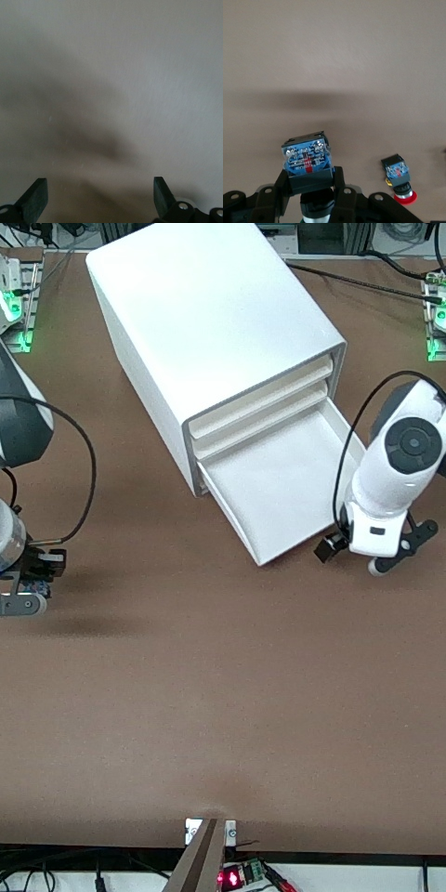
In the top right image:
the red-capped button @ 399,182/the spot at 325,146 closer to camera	the spot at 325,146
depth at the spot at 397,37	29 cm
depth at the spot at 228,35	27 cm
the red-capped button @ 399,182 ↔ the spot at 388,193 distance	5 cm
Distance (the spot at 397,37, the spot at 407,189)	25 cm
